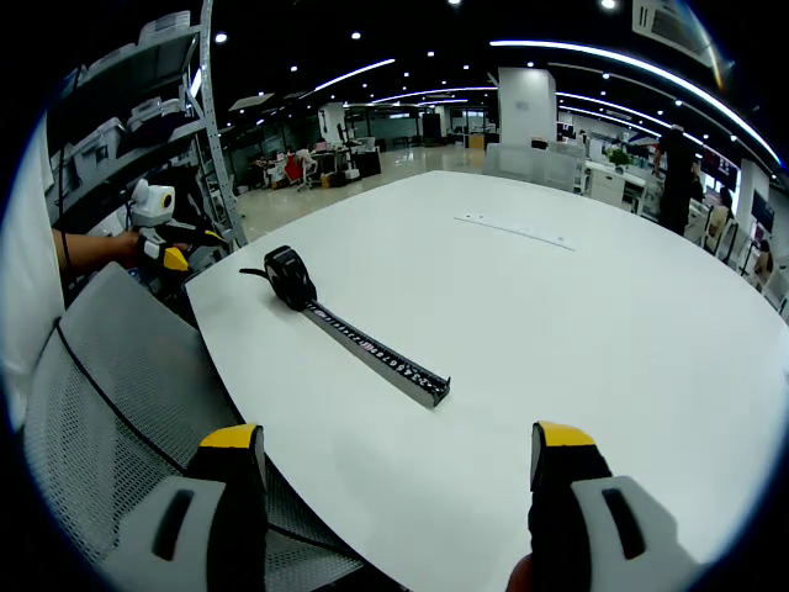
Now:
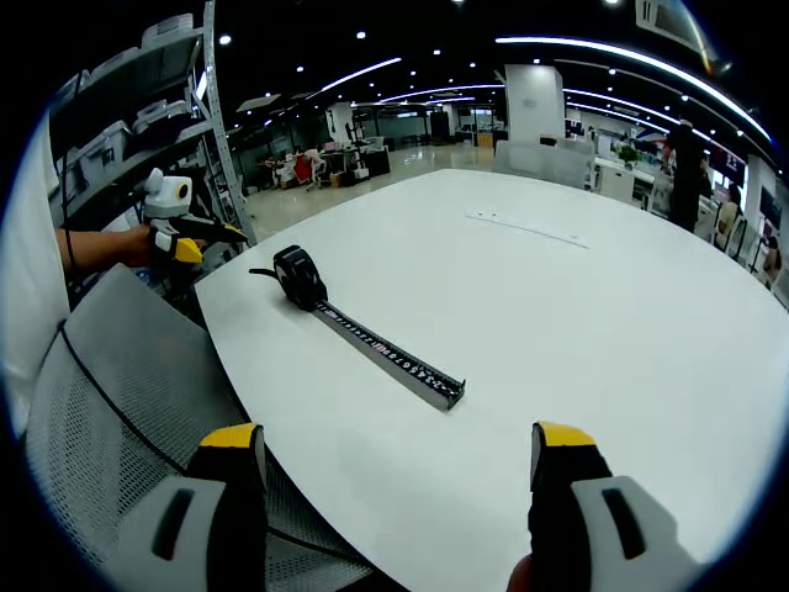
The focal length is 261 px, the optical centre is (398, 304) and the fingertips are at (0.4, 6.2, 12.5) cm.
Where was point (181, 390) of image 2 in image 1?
[174, 388]
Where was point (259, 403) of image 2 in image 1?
[251, 403]
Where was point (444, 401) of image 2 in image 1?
[430, 398]
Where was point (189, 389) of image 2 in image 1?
[181, 387]
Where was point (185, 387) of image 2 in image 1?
[178, 386]
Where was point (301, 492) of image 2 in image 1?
[293, 488]
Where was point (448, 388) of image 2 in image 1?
[433, 385]
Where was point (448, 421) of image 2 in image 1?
[436, 419]
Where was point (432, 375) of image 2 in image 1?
[418, 373]
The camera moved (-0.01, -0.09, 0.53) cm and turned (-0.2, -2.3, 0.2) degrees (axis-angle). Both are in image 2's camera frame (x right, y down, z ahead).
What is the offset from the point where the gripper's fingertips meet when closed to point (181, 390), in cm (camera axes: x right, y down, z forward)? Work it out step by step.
Match in image 1: (174, 388)
Lens distortion: too large to triangulate
Estimated depth ≈ 19.2 cm
Right of the camera ≈ -22.8 cm
Down from the camera ≈ 9.0 cm
Offset = (right, down, depth) - fingertips = (-22.8, 9.0, 19.2) - (0.4, 6.2, 12.5) = (-23.2, 2.8, 6.7) cm
Between the fingers? no
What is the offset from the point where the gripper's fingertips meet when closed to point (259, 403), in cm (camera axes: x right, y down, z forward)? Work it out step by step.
Match in image 1: (251, 403)
Lens distortion: too large to triangulate
Estimated depth ≈ 24.5 cm
Right of the camera ≈ -15.5 cm
Down from the camera ≈ 11.0 cm
Offset = (right, down, depth) - fingertips = (-15.5, 11.0, 24.5) - (0.4, 6.2, 12.5) = (-15.9, 4.8, 12.0) cm
Between the fingers? no
